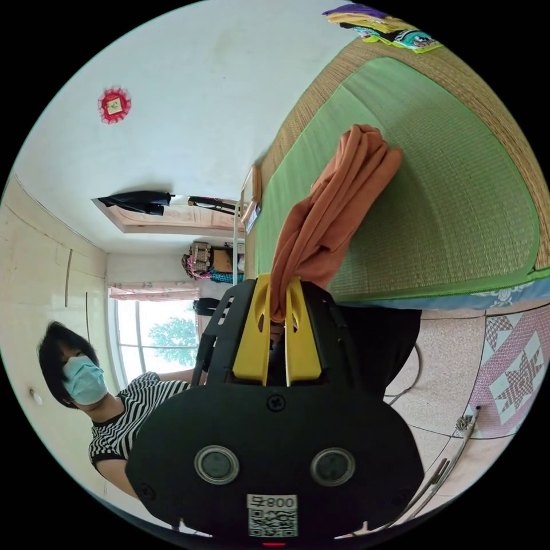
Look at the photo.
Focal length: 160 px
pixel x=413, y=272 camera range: 31.0 cm.
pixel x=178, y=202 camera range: 208.5 cm.
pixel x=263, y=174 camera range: 137.0 cm.
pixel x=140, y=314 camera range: 387.2 cm.
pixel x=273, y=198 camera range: 115.7 cm.
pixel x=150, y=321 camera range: 403.6 cm.
